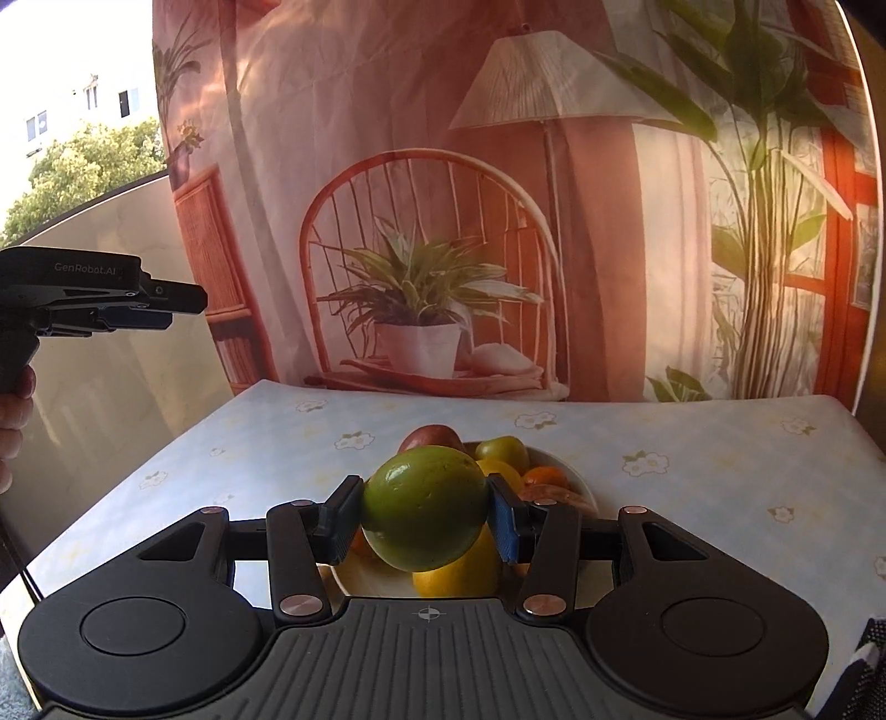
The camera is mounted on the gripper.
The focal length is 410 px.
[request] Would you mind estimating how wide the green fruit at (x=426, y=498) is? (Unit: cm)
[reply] That'd be about 3.8 cm.
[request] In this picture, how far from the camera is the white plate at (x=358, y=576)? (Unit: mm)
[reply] It's 266 mm away.
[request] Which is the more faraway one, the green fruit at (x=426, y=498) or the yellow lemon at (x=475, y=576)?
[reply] The yellow lemon is further away.
